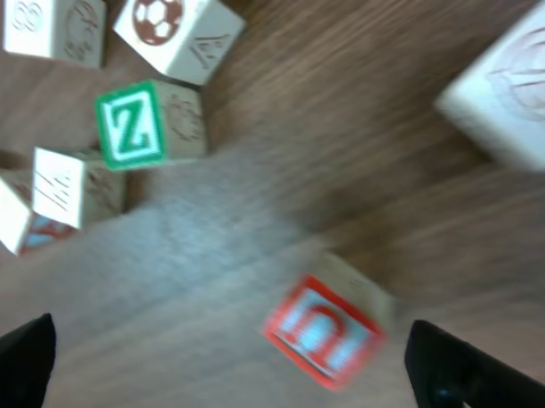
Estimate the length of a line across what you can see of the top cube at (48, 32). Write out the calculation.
Actual size ≈ 4.2 cm
Edges: (5, 31), (102, 34)
Size in pixels = sqrt((102 - 5)^2 + (34 - 31)^2) = 97 px
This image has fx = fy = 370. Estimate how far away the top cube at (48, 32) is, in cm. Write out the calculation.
Distance from the camera = focal length * actual size / size in pixels = 370 * 4.2 / 97 = 16.0 cm
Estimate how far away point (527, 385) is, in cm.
6.1
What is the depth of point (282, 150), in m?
0.151
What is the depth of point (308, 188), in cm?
14.8
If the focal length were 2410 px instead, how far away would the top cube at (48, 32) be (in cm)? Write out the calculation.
Distance from the camera = focal length * actual size / size in pixels = 2410 * 4.2 / 97 = 104.4 cm
